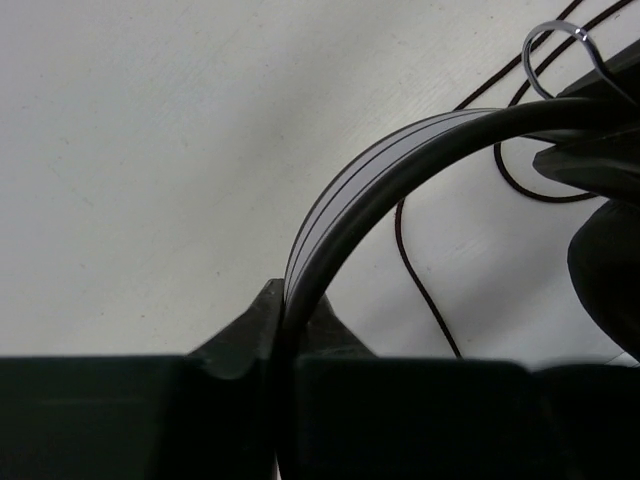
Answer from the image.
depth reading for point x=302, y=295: 93 mm
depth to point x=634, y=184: 108 mm
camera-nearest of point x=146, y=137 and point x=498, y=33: Point x=498, y=33
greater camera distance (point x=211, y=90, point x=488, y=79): Point x=211, y=90
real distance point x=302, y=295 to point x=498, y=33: 279 mm
